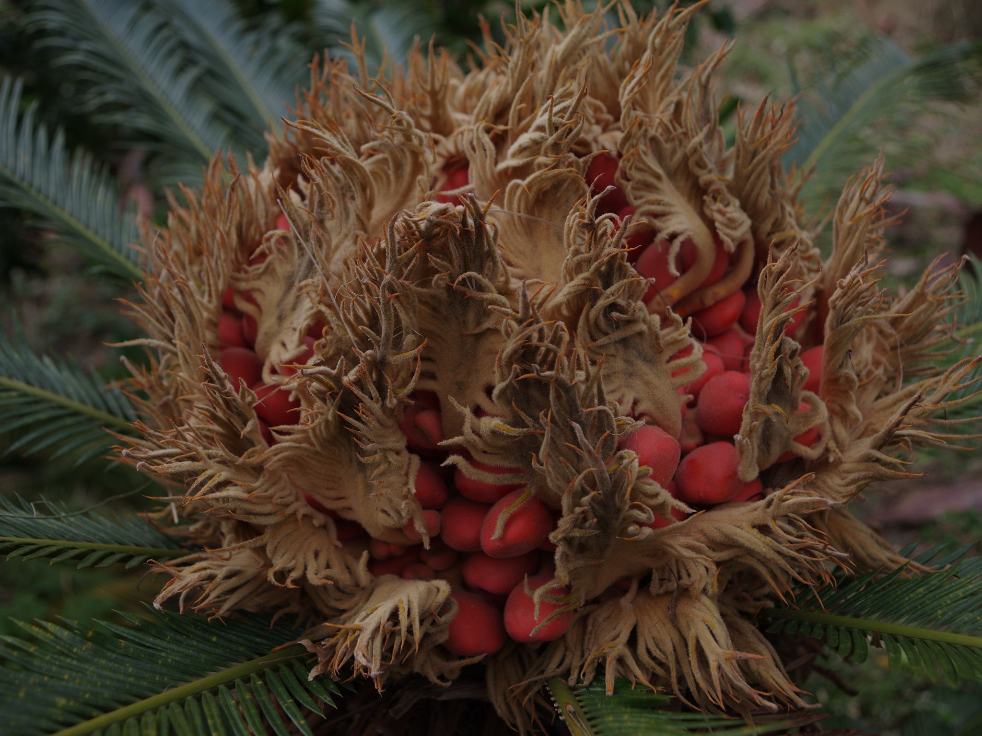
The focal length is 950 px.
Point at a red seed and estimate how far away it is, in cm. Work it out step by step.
Location: (499, 571)
Edges: (463, 575), (538, 566)
Apparent size = √((538 − 463)² + (575 − 566)²) = 76 px
True size ≈ 3.1 cm
Distance = focal length × true size / apparent size = 950 × 3.1 / 76 = 38.8 cm
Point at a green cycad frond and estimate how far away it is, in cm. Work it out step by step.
Location: (864, 106)
Edges: (786, 165), (966, 43)
Apparent size = √((966 − 786)² + (165 − 43)²) = 217 px
True size ≈ 14.0 cm
Distance = focal length × true size / apparent size = 950 × 14.0 / 217 = 61.3 cm
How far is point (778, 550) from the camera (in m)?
0.372
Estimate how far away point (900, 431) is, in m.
0.387
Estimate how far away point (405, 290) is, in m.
0.365
